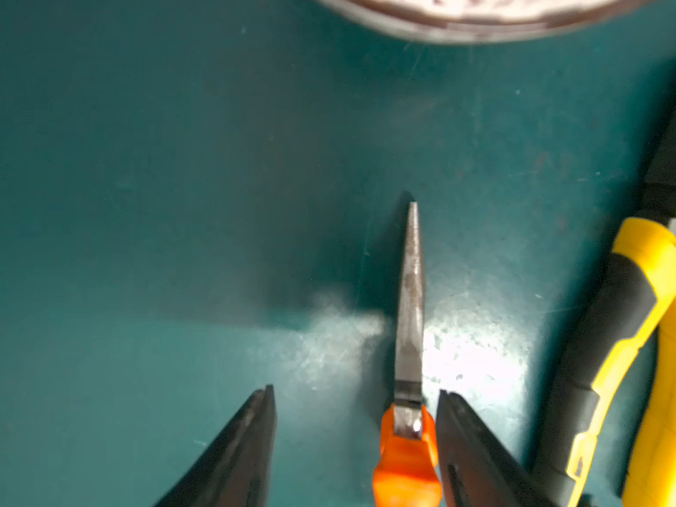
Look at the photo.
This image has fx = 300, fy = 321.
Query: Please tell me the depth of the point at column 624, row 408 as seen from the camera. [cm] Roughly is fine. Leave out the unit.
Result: 12
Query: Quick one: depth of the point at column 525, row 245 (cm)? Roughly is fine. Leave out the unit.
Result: 11
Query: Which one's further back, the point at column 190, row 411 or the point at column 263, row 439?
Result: point at column 190, row 411
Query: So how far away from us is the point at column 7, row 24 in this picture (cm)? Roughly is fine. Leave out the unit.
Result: 10
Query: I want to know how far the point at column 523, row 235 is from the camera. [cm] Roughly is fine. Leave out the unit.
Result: 10
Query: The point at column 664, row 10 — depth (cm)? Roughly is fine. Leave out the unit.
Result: 8
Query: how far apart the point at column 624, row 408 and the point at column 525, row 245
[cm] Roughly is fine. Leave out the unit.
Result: 8
